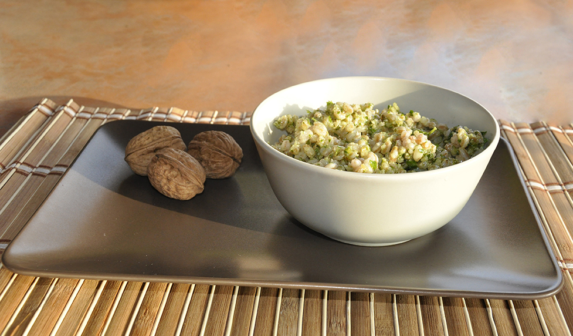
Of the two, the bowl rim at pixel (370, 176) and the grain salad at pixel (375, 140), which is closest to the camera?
the bowl rim
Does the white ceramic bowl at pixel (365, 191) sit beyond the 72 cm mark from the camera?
no
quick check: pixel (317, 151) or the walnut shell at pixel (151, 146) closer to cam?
pixel (317, 151)
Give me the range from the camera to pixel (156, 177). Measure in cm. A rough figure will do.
42 cm
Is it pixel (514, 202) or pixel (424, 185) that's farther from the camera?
pixel (514, 202)
